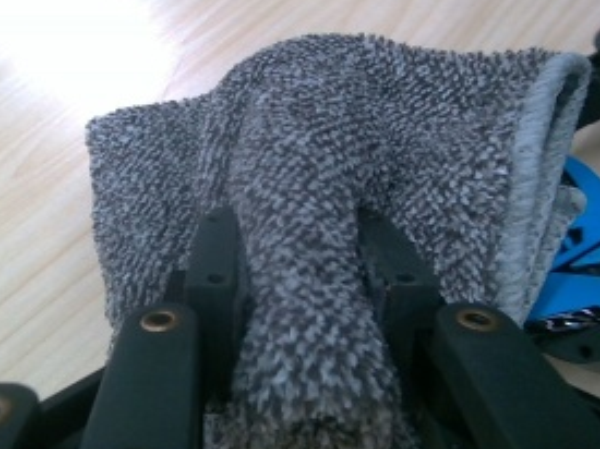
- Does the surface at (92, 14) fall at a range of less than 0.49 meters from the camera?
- yes
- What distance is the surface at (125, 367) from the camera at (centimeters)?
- 6 centimeters
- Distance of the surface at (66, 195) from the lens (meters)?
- 0.19 meters
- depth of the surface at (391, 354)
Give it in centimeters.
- 8 centimeters
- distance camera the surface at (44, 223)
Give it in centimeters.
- 18 centimeters
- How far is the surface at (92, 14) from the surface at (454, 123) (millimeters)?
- 221 millimeters
